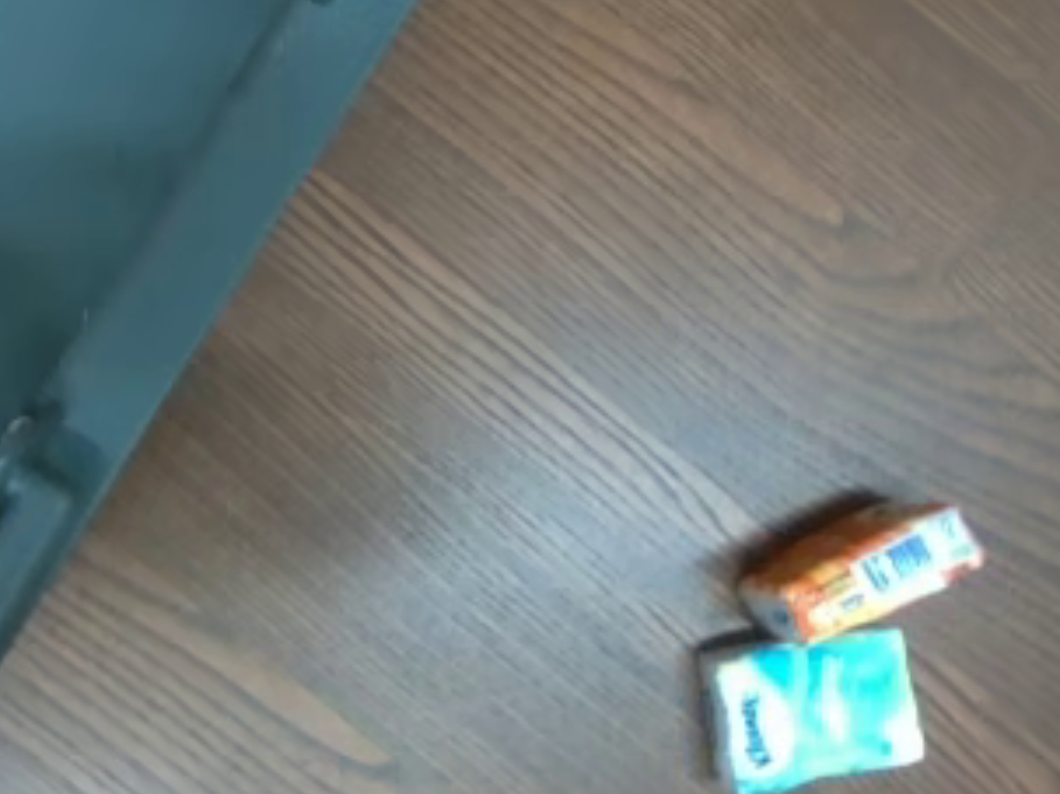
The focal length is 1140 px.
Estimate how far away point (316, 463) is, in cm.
44.1
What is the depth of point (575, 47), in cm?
45.8
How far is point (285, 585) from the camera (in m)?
0.438
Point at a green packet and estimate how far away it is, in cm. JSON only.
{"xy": [813, 697], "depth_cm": 42.6}
